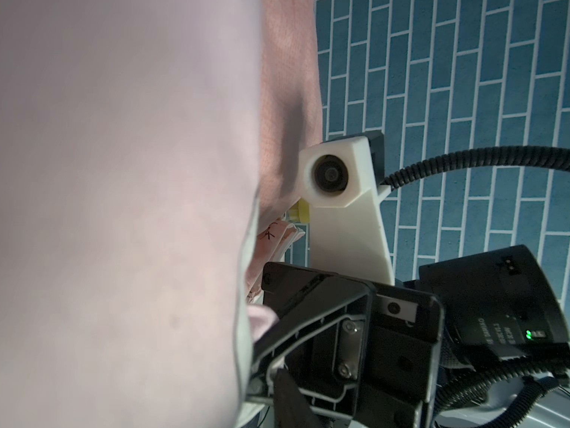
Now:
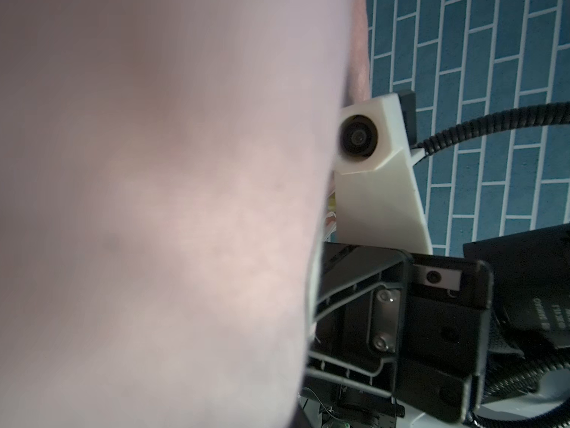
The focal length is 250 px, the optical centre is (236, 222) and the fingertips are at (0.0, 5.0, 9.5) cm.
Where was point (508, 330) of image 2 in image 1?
[460, 346]
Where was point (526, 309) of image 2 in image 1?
[473, 328]
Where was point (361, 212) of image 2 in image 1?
[332, 243]
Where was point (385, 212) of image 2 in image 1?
[354, 245]
